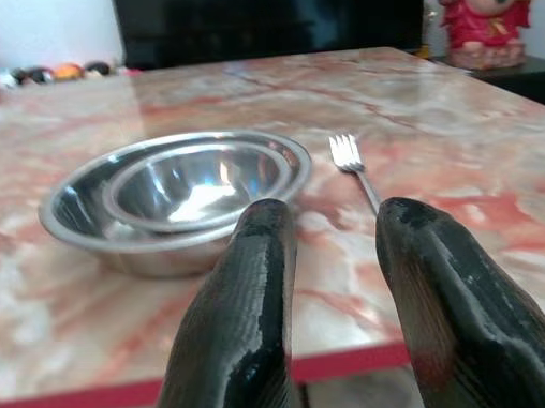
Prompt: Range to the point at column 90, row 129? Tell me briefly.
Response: 0.594 m or so.

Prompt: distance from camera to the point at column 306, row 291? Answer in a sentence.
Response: It's roughly 0.248 m from the lens.

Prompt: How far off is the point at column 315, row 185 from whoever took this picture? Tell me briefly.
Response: 0.361 m or so.

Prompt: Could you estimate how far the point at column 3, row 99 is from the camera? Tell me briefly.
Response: Approximately 0.857 m.

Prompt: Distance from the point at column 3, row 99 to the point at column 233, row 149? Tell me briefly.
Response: Around 0.738 m.

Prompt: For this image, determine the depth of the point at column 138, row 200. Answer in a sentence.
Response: The point at column 138, row 200 sits about 0.297 m away.

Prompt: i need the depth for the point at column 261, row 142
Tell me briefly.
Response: Somewhere near 0.338 m.

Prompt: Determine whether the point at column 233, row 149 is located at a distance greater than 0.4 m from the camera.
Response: nope

